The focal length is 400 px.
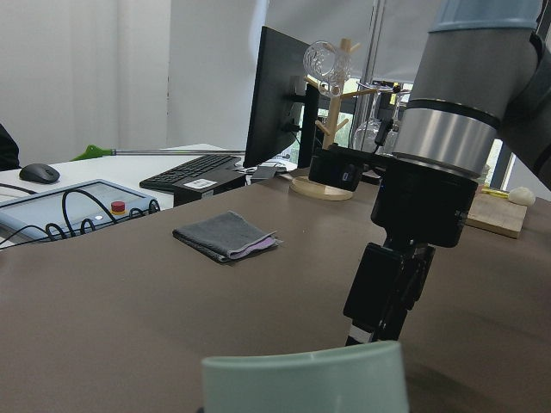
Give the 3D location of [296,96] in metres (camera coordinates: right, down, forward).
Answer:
(0.059, -0.321, 1.145)

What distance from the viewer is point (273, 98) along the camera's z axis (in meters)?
0.988

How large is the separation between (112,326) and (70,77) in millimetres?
2453

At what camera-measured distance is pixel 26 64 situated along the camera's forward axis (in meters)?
2.195

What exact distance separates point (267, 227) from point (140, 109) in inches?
76.46

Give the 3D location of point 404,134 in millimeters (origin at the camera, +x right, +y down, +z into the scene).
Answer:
(108, -63, 337)

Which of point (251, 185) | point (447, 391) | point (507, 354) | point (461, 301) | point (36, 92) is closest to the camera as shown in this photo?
point (447, 391)

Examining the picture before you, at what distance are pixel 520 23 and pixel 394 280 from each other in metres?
0.210

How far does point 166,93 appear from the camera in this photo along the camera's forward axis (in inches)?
89.25

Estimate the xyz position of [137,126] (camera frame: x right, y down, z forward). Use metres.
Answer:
(-0.834, -0.499, 2.410)

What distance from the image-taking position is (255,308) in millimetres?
467

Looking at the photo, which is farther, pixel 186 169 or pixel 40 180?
pixel 186 169

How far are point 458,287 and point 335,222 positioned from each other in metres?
0.256

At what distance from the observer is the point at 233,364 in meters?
0.126

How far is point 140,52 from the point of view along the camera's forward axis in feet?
7.397

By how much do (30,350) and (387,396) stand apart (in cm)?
35.6

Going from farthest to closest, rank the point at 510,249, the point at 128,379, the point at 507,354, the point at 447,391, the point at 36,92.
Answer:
1. the point at 36,92
2. the point at 510,249
3. the point at 507,354
4. the point at 447,391
5. the point at 128,379

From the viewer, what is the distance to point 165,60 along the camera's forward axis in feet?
7.277

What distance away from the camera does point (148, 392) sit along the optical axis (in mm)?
334

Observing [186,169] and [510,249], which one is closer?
[510,249]

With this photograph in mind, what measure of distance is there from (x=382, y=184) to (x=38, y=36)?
2514 mm

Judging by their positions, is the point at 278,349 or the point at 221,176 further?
the point at 221,176

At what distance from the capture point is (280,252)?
61.2cm
